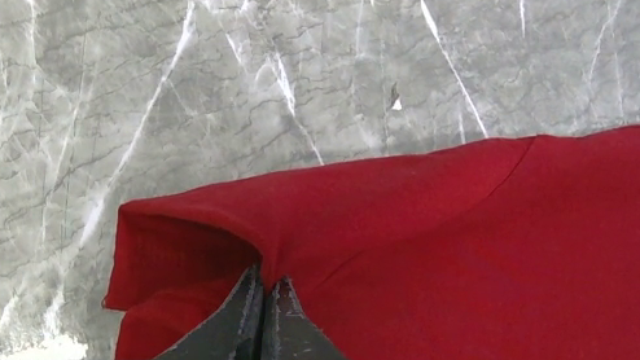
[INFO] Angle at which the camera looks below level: 63°
